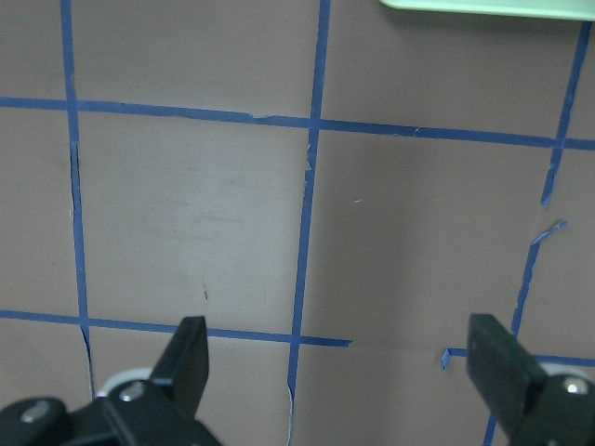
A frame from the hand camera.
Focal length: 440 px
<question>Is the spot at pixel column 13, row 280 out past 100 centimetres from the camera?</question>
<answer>No</answer>
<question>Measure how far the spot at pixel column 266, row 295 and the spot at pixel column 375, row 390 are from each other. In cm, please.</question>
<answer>About 17.0 centimetres</answer>
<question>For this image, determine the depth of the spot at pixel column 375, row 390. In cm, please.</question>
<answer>About 50.1 centimetres</answer>
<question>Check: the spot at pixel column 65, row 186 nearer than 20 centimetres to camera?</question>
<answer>No</answer>
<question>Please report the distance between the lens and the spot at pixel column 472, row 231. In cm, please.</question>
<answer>About 44.8 centimetres</answer>
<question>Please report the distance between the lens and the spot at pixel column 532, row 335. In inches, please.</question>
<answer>About 18.8 inches</answer>
